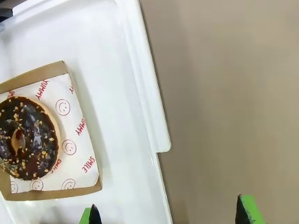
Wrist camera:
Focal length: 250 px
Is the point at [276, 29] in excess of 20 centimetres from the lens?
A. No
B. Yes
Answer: B. Yes
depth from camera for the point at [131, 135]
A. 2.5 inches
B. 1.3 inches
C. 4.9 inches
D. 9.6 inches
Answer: D. 9.6 inches
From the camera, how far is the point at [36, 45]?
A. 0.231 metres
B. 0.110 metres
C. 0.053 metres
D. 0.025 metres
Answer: A. 0.231 metres
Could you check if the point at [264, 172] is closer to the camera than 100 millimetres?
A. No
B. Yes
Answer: A. No
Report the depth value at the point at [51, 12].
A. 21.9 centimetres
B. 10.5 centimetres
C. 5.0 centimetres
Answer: A. 21.9 centimetres
